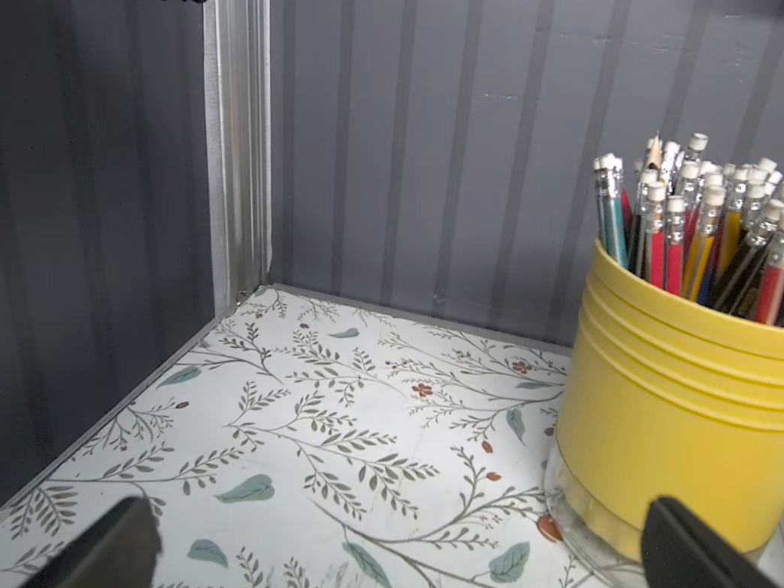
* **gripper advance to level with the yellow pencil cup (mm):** 94
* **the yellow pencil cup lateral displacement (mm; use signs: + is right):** 124
